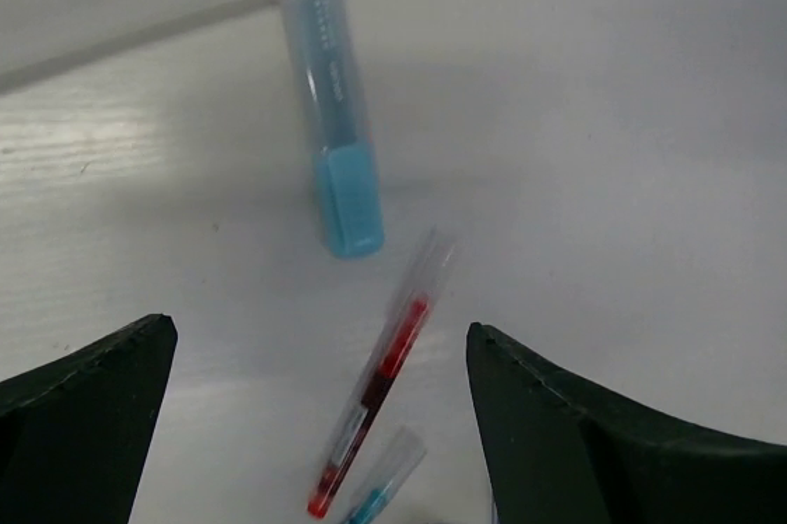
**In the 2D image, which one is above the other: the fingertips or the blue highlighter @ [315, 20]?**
The blue highlighter @ [315, 20]

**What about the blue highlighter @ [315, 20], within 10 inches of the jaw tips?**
Yes

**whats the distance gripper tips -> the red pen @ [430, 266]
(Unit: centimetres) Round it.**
11

